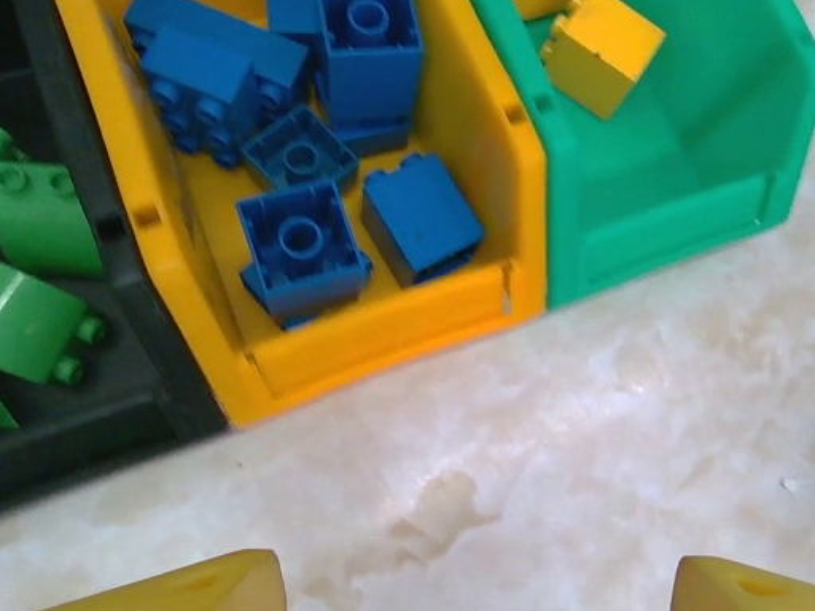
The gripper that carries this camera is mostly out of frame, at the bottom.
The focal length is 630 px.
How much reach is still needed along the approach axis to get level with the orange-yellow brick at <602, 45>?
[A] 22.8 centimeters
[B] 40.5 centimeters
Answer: [A] 22.8 centimeters
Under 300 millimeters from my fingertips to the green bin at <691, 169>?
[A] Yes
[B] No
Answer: [A] Yes
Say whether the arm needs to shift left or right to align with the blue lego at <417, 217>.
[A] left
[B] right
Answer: [A] left
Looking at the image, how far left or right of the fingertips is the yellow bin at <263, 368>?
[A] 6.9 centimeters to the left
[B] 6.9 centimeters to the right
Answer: [A] 6.9 centimeters to the left
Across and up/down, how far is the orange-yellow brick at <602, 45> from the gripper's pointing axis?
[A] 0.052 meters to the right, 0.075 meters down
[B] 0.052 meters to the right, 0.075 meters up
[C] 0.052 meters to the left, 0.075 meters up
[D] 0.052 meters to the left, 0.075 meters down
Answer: [B] 0.052 meters to the right, 0.075 meters up
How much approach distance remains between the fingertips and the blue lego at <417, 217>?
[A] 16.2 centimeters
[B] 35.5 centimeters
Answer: [A] 16.2 centimeters
